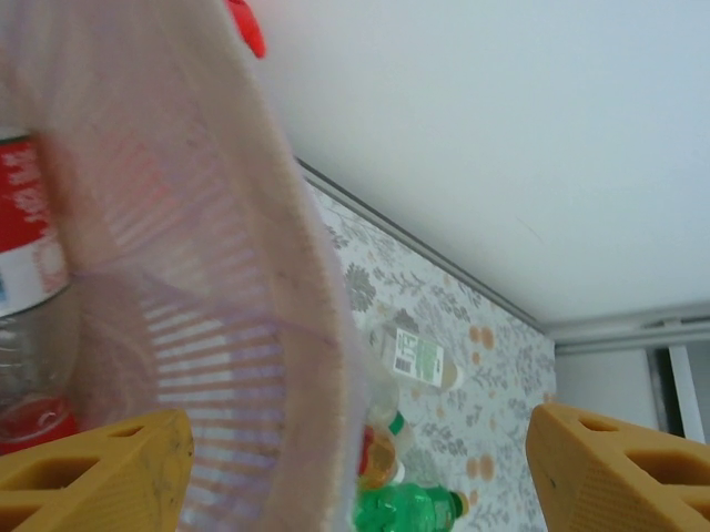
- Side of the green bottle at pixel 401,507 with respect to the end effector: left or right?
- My answer: right.
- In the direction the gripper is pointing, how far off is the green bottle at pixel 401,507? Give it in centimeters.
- Around 23.1 centimeters to go.
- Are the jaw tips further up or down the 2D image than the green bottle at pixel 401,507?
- The jaw tips are further up in the 2D image.
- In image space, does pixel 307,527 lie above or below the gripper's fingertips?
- In the photo, pixel 307,527 is below the gripper's fingertips.
